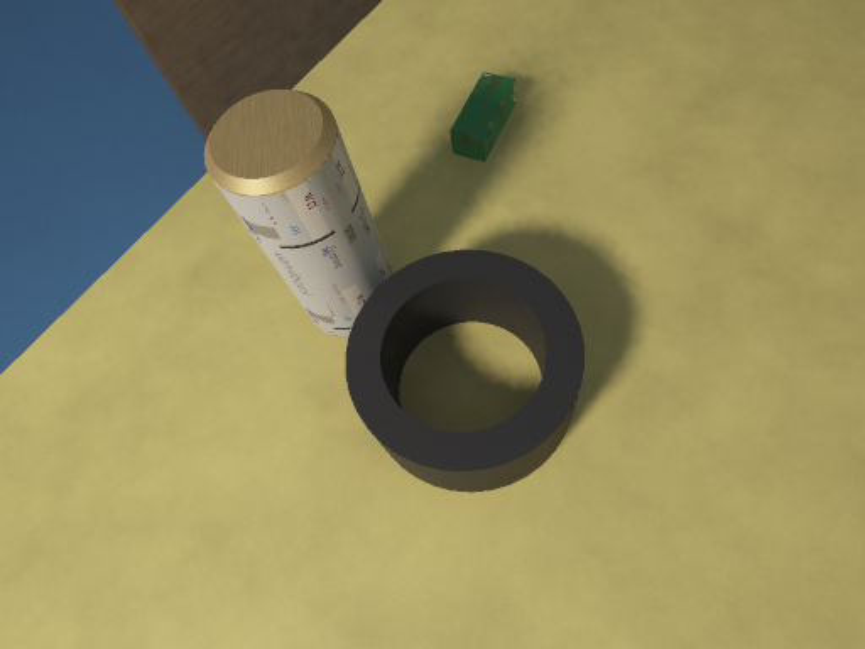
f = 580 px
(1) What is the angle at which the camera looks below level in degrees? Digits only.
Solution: 63
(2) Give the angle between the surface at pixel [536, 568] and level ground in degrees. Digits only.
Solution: 0
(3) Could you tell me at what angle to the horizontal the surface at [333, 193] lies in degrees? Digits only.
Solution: 90
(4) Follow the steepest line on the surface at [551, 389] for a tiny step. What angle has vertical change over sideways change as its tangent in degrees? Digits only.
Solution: 0
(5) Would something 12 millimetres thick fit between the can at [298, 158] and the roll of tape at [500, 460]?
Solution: no
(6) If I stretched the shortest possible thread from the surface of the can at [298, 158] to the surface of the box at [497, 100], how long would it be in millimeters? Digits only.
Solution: 92
